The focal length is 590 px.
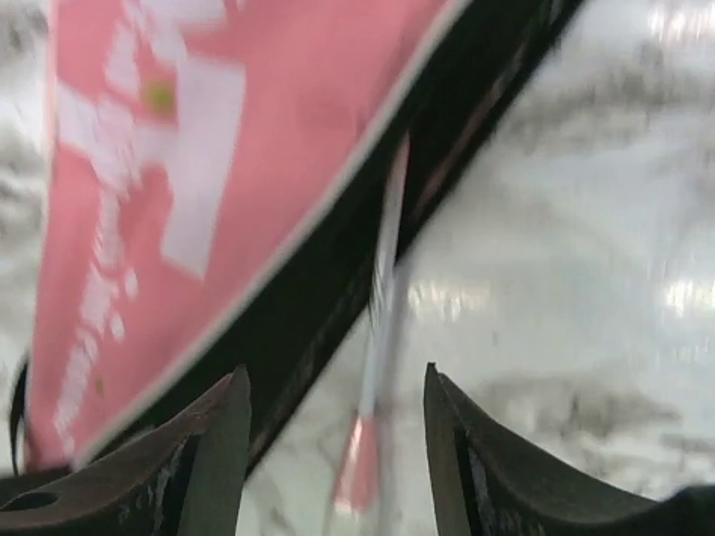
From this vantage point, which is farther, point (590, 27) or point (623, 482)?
point (623, 482)

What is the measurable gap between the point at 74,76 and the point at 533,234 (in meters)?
0.21

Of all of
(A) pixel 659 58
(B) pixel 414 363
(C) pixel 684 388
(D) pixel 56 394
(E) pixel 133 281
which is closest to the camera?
(A) pixel 659 58

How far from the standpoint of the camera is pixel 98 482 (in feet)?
0.27

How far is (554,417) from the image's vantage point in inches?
9.36

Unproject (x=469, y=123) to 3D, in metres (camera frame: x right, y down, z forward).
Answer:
(0.040, -0.052, 0.216)

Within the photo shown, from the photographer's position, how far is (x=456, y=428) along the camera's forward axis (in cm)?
10.3

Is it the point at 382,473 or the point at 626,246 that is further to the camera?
the point at 382,473

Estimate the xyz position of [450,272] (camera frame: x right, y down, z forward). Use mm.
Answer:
(37, 2, 236)

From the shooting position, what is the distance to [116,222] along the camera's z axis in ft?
0.89

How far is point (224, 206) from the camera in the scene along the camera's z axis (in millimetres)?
247

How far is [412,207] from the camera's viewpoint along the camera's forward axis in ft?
0.76

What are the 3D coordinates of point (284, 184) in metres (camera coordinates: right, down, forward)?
(-0.028, -0.032, 0.233)

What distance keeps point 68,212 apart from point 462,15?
20.2 cm

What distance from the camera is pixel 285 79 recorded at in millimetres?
221

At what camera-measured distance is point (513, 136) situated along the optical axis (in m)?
0.21

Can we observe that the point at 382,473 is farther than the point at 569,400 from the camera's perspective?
Yes

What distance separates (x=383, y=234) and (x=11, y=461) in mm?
317

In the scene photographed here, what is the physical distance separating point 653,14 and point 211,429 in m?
0.18

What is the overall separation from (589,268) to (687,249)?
0.106 ft

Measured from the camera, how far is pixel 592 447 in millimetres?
235

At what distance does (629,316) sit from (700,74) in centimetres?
8.3

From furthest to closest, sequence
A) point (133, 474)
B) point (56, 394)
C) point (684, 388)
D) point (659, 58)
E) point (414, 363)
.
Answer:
1. point (56, 394)
2. point (414, 363)
3. point (684, 388)
4. point (659, 58)
5. point (133, 474)
